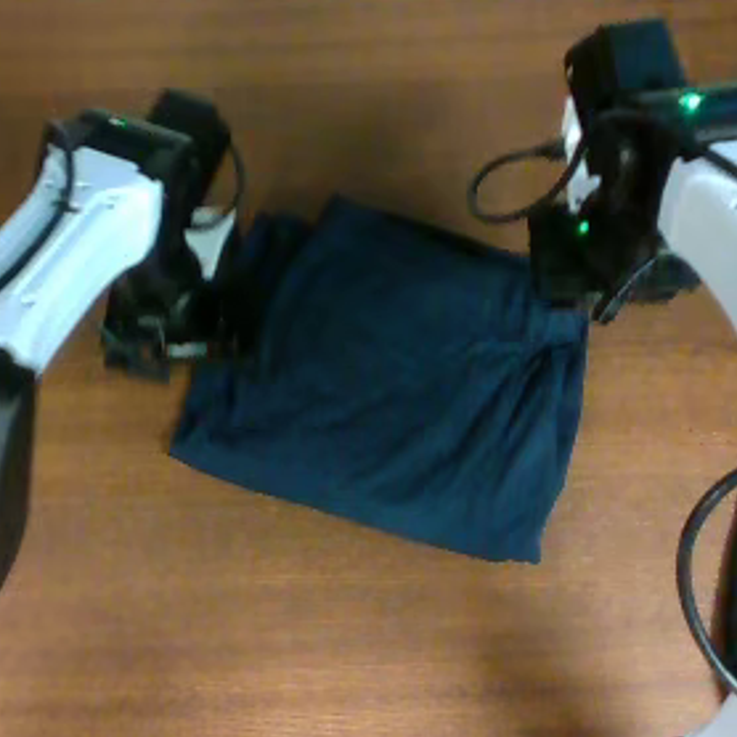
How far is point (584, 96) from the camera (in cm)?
71.4
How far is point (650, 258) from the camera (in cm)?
73.2
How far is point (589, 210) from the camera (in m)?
0.73
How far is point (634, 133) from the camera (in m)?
0.62
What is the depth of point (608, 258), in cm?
73.6
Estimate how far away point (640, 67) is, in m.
0.68
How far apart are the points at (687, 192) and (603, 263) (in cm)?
16.3
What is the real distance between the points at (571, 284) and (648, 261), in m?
0.06
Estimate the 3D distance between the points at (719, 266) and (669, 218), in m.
0.04
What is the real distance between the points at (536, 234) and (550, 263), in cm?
2.1
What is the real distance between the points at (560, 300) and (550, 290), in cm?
3.0
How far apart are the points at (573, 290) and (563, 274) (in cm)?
1.2
